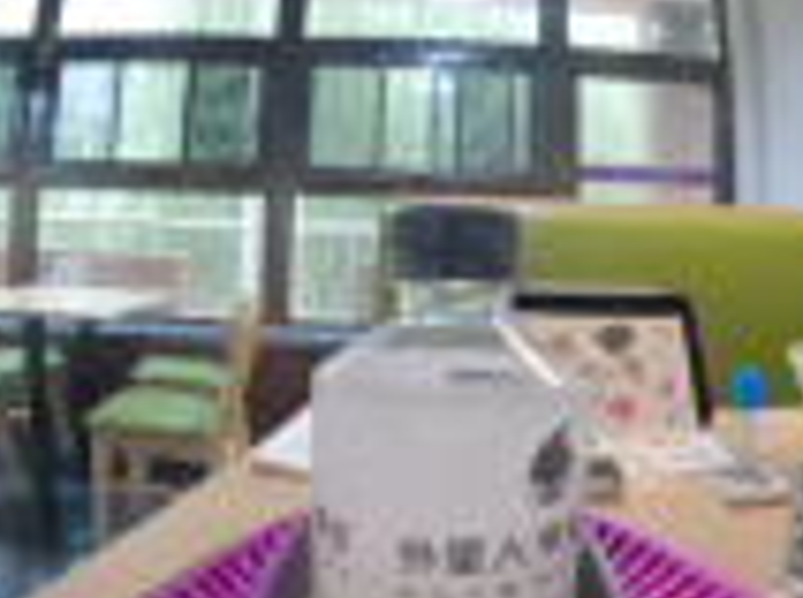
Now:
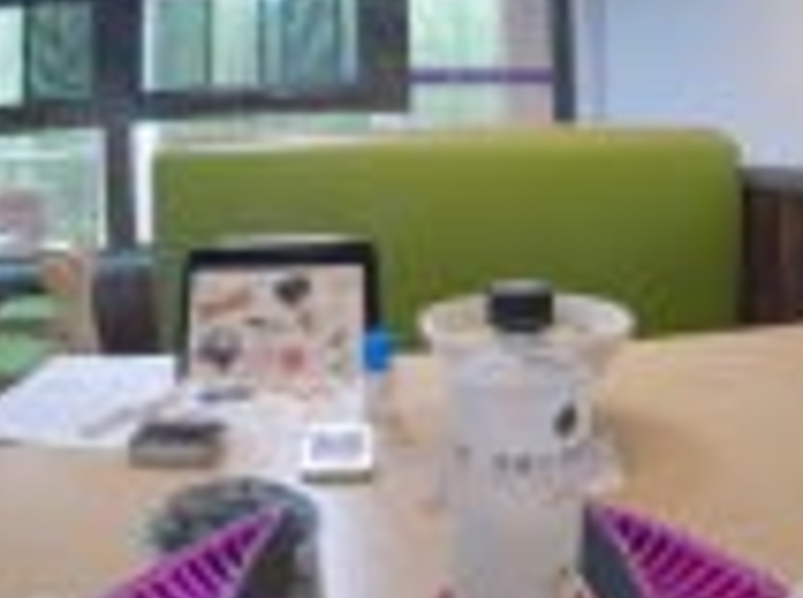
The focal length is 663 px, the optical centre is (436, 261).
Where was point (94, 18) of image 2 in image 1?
[261, 85]
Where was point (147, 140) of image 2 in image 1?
[309, 214]
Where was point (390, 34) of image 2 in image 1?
[561, 126]
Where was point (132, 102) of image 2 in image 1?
[297, 174]
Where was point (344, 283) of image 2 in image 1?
[667, 333]
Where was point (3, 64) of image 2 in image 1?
[161, 120]
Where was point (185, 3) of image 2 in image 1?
[356, 79]
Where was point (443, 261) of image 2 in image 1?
hidden
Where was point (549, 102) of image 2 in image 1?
[710, 202]
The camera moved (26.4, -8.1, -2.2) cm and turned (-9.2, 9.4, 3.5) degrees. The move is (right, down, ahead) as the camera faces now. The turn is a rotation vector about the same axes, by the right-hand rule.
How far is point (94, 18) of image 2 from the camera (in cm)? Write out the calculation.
Match in image 1: (261, 85)
Lens distortion: too large to triangulate
Depth by eye ~ 275.9 cm
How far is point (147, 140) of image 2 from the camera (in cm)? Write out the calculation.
Match in image 1: (309, 214)
Lens distortion: too large to triangulate
Depth by eye ~ 296.2 cm
